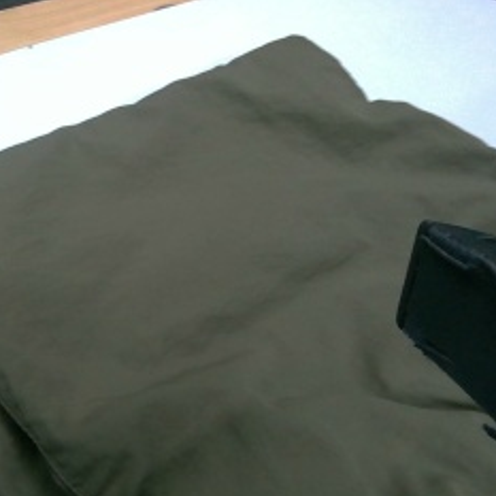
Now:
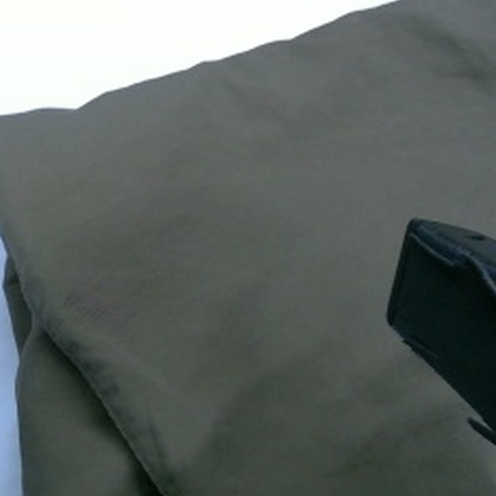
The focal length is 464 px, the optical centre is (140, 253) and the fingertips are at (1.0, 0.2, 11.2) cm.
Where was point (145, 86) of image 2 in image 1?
[15, 149]
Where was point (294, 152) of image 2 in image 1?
[132, 187]
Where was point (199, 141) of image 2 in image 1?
[55, 186]
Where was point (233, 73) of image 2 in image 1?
[84, 133]
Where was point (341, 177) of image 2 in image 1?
[168, 202]
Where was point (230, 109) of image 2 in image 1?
[82, 160]
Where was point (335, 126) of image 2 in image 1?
[164, 166]
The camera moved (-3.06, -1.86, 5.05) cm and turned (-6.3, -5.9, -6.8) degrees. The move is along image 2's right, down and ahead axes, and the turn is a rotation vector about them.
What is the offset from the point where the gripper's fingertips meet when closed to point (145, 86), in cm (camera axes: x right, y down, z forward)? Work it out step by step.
Same point in image 1: (15, 149)
Lens distortion: small
With the camera's turn undone = (15, 149) rotated by (6.3, 5.9, 6.8) degrees = (78, 85)
Disparity in x = 78 - 145 = -67 px
Pixels from centre = 78 - 140 = -62 px
Depth = (focal length * move right - pixels from centre * move ahead) / disparity = (464 * (-3.06) - (-62) * 5.05) / (-67) = (-1419.84 - (-313.1)) / (-67) = -1106.74 / (-67) = 16.5 cm
Right of the camera = (x - centre x) * depth / focal length = (145 - 140) * 16.5 / 464 = 0.2 cm
Down from the camera = (y - centre y) * depth / focal length = (86 - 253) * 16.5 / 464 = -5.9 cm
Offset = (right, down, depth) - fingertips = (0.2, -5.9, 16.5) - (1.0, 0.2, 11.2) = (-0.8, -6.1, 5.3) cm
Between the fingers? no
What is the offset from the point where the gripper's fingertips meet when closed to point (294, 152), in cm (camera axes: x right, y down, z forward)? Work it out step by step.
Same point in image 1: (132, 187)
Lens distortion: small
With the camera's turn undone = (132, 187) rotated by (6.3, 5.9, 6.8) degrees = (191, 136)
Disparity in x = 191 - 294 = -103 px
Pixels from centre = 191 - 140 = 51 px
Depth = (focal length * move right - pixels from centre * move ahead) / disparity = (464 * (-3.06) - 51 * 5.05) / (-103) = (-1419.84 - 257.55) / (-103) = -1677.39 / (-103) = 16.3 cm
Right of the camera = (x - centre x) * depth / focal length = (294 - 140) * 16.3 / 464 = 5.4 cm
Down from the camera = (y - centre y) * depth / focal length = (152 - 253) * 16.3 / 464 = -3.5 cm
Offset = (right, down, depth) - fingertips = (5.4, -3.5, 16.3) - (1.0, 0.2, 11.2) = (4.4, -3.7, 5.1) cm
Between the fingers? no
